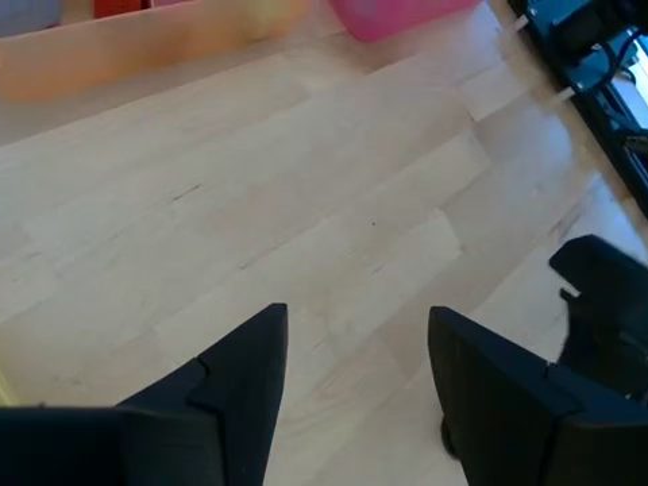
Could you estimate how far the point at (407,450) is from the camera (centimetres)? 32.2
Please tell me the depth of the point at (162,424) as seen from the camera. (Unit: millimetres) 41
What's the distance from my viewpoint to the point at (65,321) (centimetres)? 24.6
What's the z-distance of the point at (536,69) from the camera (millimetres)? 553
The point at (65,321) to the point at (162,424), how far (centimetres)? 24.6
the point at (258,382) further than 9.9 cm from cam no
